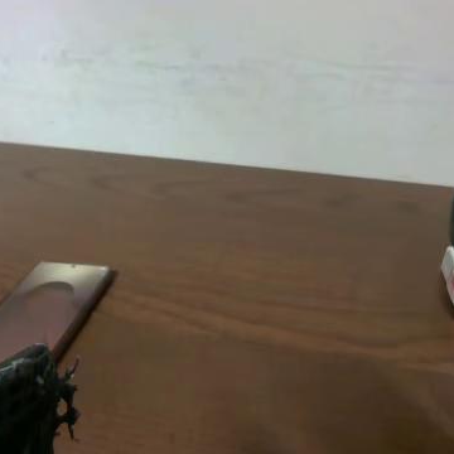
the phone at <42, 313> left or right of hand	left
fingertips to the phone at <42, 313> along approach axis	0.19 metres
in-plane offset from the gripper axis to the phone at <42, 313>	left by 0.17 metres, down by 0.13 metres
